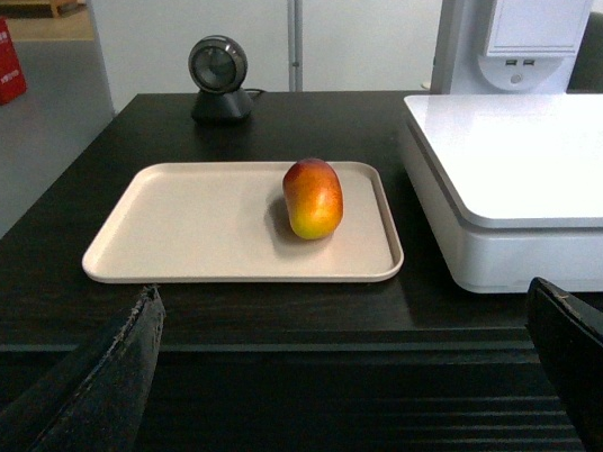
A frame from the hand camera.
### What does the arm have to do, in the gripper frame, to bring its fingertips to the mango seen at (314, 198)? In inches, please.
0.2 right, 6.3 down, 11.9 forward

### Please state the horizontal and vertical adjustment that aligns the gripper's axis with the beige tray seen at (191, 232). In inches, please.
4.8 left, 8.3 down

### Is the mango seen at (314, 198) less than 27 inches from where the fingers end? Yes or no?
Yes

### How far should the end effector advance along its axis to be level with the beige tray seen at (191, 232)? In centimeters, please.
31.6

